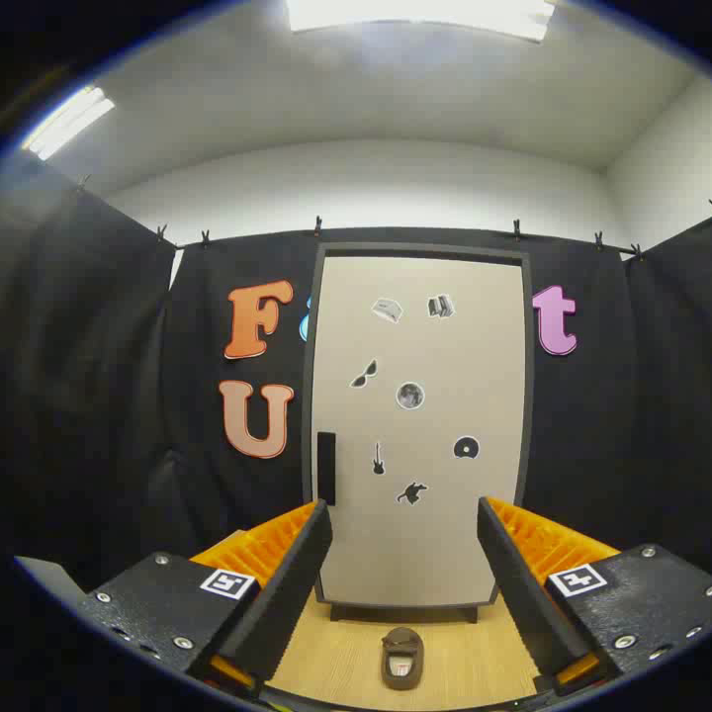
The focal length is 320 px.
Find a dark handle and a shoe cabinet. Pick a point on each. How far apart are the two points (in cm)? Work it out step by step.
Dark handle: pixel (326, 466), depth ≈ 48.3 cm
Shoe cabinet: pixel (418, 424), depth ≈ 51.2 cm
Difference across the image ≈ 16.4 cm
Depth difference = 51.2 - 48.3 = 2.9 cm
Straight-line distance = √(difference across the image² + depth difference²) = √(16.4² + 2.9²) = 16.7 cm
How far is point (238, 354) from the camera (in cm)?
112.8
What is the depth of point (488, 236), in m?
1.128
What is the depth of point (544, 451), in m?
1.028
